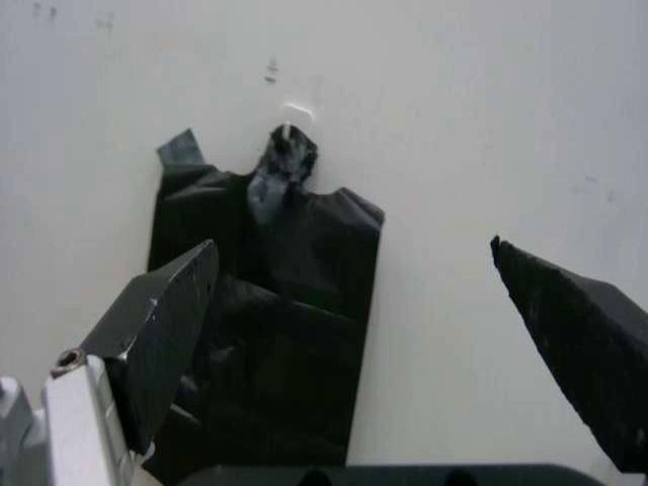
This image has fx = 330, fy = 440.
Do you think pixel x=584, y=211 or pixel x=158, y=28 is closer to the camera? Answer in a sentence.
When pixel x=584, y=211 and pixel x=158, y=28 are compared by distance to the camera, the closer is pixel x=584, y=211.
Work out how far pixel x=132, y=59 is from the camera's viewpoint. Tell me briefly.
Along the camera's viewing axis, pixel x=132, y=59 is 50.7 centimetres out.
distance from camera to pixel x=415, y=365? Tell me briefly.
The camera sees pixel x=415, y=365 at a depth of 46.0 centimetres.
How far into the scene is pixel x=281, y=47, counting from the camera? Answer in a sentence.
The distance between the camera and pixel x=281, y=47 comes out to 47.9 centimetres.
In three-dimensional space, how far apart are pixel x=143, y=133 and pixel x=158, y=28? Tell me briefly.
The 3D distance between pixel x=143, y=133 and pixel x=158, y=28 comes to 12.3 centimetres.
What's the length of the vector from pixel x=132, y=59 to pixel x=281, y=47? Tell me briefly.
Going straight from pixel x=132, y=59 to pixel x=281, y=47 covers 24.1 centimetres.
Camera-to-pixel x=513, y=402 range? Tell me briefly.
The depth of pixel x=513, y=402 is 44.4 centimetres.
